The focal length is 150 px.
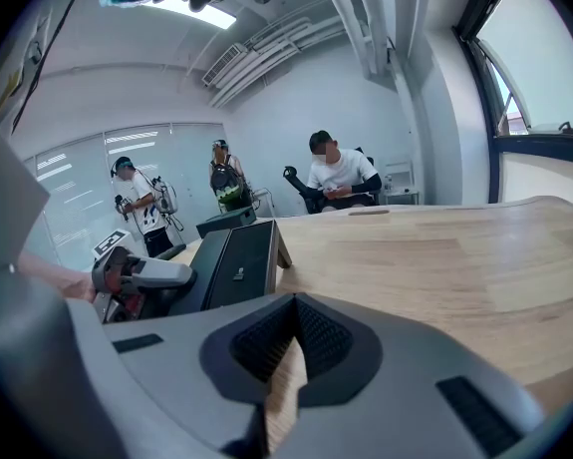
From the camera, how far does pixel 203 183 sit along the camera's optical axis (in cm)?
250.9

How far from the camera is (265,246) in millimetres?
172

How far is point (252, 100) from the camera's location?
2.29 metres

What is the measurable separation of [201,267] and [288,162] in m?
2.61

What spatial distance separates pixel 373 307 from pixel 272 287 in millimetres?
113

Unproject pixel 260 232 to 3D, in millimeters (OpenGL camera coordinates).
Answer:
(-33, -5, -193)

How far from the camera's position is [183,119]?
2.01 m

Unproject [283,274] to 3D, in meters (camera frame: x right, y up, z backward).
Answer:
(-0.005, -0.076, -0.248)

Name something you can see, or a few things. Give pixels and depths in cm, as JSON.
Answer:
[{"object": "handset", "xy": [207, 266], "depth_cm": 17.1}]

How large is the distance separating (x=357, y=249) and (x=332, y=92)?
96.82 inches

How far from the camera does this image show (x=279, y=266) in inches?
10.76

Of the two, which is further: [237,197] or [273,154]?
[273,154]

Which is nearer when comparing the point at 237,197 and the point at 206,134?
the point at 237,197

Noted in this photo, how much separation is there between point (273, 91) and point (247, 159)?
4.620 ft

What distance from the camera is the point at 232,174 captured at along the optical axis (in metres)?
1.50

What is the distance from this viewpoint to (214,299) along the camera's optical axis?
14.3 centimetres

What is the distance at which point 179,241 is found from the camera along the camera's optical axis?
223.6 centimetres

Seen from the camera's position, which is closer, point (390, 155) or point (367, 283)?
point (367, 283)
